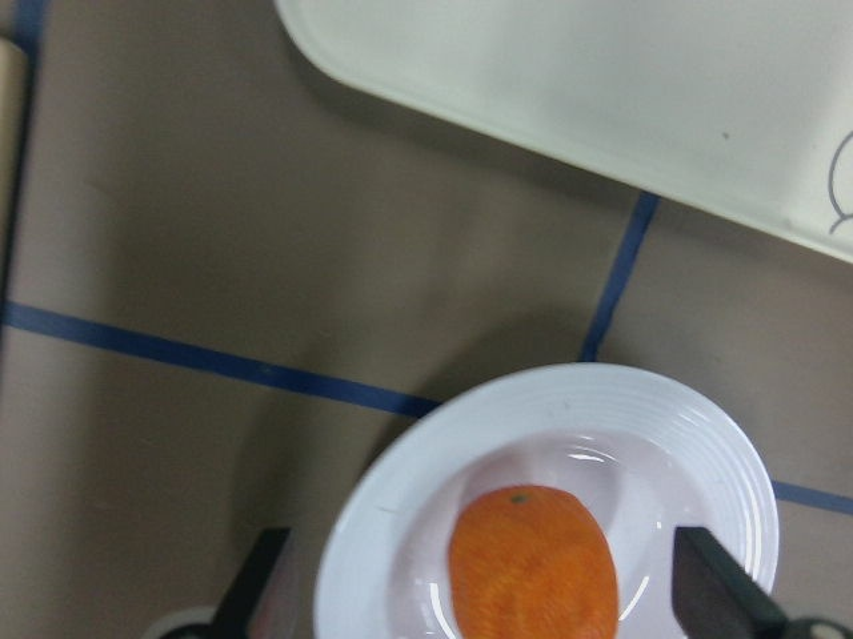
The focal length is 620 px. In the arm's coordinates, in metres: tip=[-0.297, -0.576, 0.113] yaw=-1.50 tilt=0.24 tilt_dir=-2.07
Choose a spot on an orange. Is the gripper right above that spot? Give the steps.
Orange: at (528, 558)
Going straight down, the gripper lands at: (419, 419)
Offset right in the picture ≈ 0.039 m
Offset up in the picture ≈ -0.057 m
Picture right, in the arm's axes = (cos(yaw), sin(yaw)) = (cos(-1.50), sin(-1.50)) = (0.071, -0.997)
Picture up, in the arm's axes = (-sin(yaw), cos(yaw)) = (0.997, 0.071)
Move = offset right × picture right + offset up × picture up = 0.039 × (0.071, -0.997) + (-0.057) × (0.997, 0.071) = (-0.054, -0.043) m
New position = tip + move = (-0.297, -0.576) + (-0.054, -0.043) = (-0.351, -0.619) m
Length of the move = √((-0.054)² + (-0.043)²) = 0.069 m
Lined up (within 0.02 m)? 0.069 ≥ 0.02, so no
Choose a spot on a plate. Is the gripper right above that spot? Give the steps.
Plate: at (647, 451)
Going straight down, the gripper lands at: (419, 419)
Offset right in the picture ≈ 0.106 m
Offset up in the picture ≈ -0.032 m
Picture right, in the arm's axes = (cos(yaw), sin(yaw)) = (cos(-1.50), sin(-1.50)) = (0.071, -0.997)
Picture up, in the arm's axes = (-sin(yaw), cos(yaw)) = (0.997, 0.071)
Move = offset right × picture right + offset up × picture up = 0.106 × (0.071, -0.997) + (-0.032) × (0.997, 0.071) = (-0.024, -0.108) m
New position = tip + move = (-0.297, -0.576) + (-0.024, -0.108) = (-0.321, -0.684) m
Length of the move = √((-0.024)² + (-0.108)²) = 0.111 m
Lined up (within 0.02 m)? 0.111 ≥ 0.02, so no
